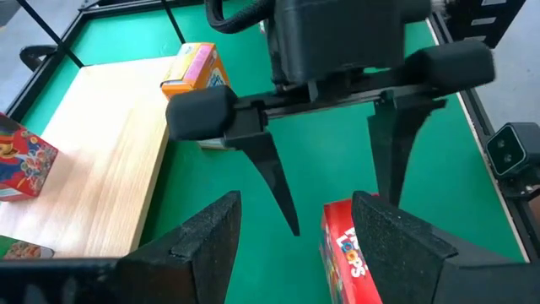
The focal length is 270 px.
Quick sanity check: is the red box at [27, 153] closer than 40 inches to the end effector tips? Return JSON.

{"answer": true}

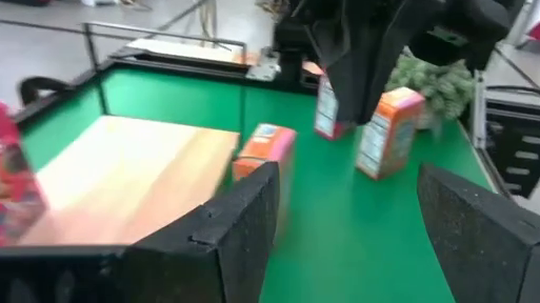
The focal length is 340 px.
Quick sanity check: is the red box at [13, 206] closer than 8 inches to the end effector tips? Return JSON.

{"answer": false}

